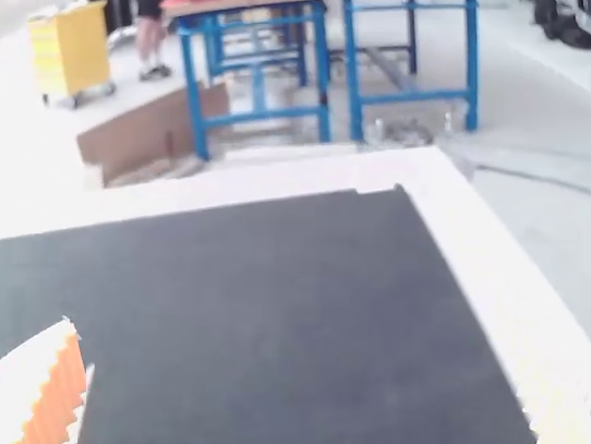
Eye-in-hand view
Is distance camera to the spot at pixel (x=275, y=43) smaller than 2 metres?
no
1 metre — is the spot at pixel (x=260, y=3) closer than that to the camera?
no
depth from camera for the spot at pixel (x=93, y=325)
approximately 0.73 metres
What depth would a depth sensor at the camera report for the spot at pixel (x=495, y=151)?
approximately 3.11 metres
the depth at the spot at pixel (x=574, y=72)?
approximately 4.60 metres
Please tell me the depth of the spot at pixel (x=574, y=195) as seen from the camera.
approximately 2.57 metres
